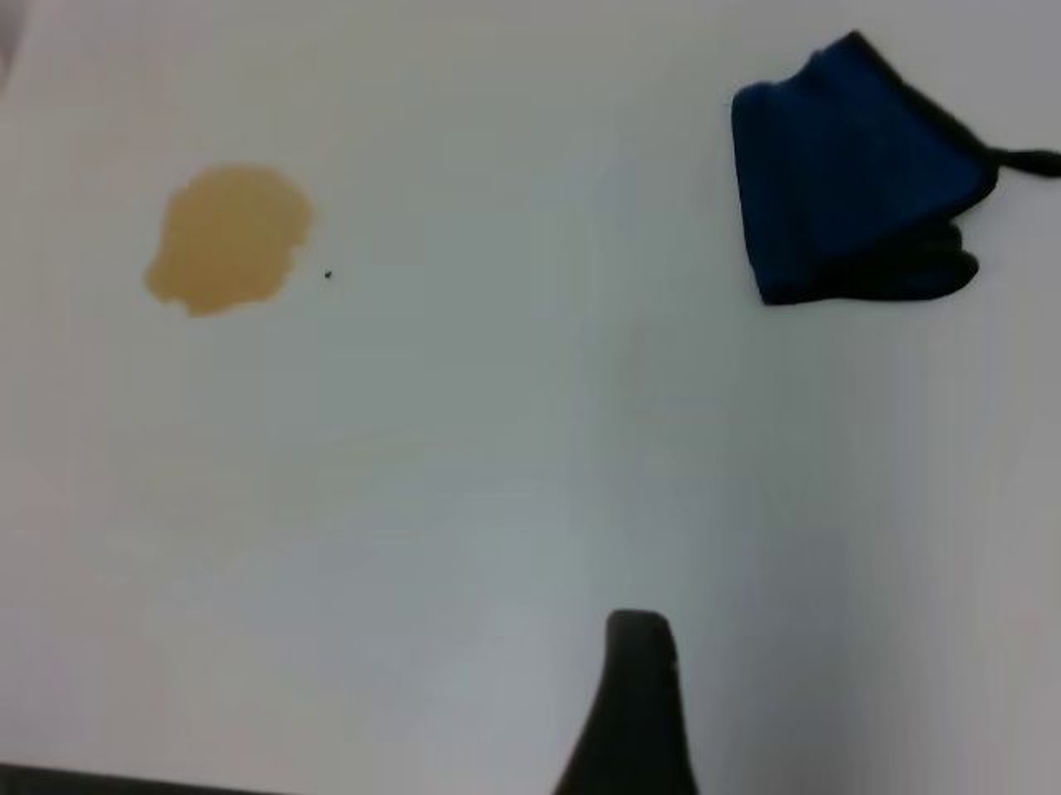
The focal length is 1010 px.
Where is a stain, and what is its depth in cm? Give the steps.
Position in the image: (234, 231)
Endpoints: (190, 315), (264, 167)
Size in pixels = sqrt((264 - 190)^2 + (315 - 167)^2) = 165 px
True size ≈ 8.9 cm
Depth = focal length * true size / size in pixels = 1010 * 8.9 / 165 = 54.5 cm
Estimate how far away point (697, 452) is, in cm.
47.3
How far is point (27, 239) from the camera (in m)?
0.536
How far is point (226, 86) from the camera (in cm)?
55.5
